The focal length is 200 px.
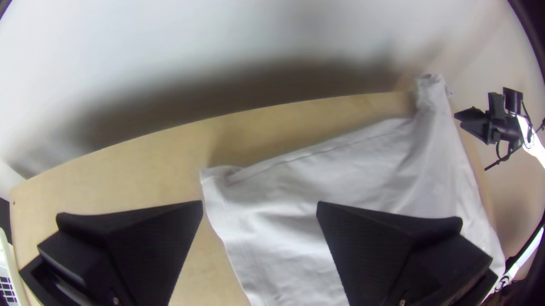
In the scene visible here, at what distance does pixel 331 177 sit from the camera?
20.1cm

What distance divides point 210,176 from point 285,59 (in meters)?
0.373

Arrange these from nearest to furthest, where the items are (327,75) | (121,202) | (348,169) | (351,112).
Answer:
(121,202), (348,169), (351,112), (327,75)

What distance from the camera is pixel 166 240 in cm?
6.9

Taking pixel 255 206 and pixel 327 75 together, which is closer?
pixel 255 206

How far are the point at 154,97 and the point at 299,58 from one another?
359mm

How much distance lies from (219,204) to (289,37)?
0.376m

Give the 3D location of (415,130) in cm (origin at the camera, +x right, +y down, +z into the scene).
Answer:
(29.0, -4.9, 27.3)

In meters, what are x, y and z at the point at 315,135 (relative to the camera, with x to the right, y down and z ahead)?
(0.066, -0.025, 0.220)

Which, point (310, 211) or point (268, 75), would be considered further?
point (268, 75)

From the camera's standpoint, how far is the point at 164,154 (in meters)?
0.179

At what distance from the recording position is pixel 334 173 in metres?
0.203

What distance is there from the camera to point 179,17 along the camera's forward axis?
0.244 metres

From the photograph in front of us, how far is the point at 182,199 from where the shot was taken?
0.542 ft

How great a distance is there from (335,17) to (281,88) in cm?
25.1

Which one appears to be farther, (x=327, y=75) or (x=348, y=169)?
(x=327, y=75)

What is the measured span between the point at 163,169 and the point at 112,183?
60 millimetres

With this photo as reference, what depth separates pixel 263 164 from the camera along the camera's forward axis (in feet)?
0.625

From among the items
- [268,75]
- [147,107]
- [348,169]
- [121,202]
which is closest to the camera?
[121,202]

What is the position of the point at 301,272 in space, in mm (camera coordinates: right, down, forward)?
(40, 107, 155)

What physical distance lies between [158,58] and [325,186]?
1.161 ft

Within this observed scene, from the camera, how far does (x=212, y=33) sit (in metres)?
0.301

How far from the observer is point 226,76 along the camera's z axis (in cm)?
41.7
